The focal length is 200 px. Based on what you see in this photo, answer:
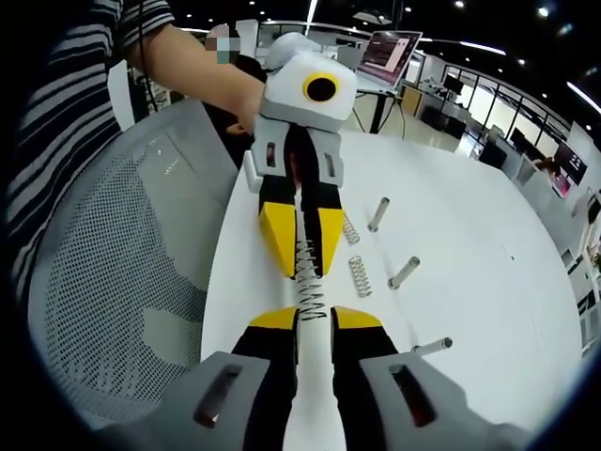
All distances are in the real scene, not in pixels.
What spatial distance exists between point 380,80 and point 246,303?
0.740m

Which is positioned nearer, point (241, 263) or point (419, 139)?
point (241, 263)

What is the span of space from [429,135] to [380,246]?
4.168m

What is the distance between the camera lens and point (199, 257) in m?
0.236

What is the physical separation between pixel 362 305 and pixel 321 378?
0.308 feet

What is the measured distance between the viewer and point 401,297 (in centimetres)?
21.5

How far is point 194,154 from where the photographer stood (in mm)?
259

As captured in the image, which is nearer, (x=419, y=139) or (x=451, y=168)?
(x=451, y=168)

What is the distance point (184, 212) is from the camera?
22.9 cm

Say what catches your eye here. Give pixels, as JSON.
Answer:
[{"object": "mesh chair", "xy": [123, 283]}]

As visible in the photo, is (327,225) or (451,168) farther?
(451,168)

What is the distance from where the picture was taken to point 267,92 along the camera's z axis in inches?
4.93

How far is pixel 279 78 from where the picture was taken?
0.117 meters

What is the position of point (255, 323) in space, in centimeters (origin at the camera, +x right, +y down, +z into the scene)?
(-2.6, 4.9, 8.6)

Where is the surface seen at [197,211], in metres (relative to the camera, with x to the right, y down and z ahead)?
(-0.158, -0.017, 0.252)

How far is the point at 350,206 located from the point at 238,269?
19.9 cm

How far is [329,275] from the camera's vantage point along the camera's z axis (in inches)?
9.10

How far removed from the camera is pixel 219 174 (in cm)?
31.7
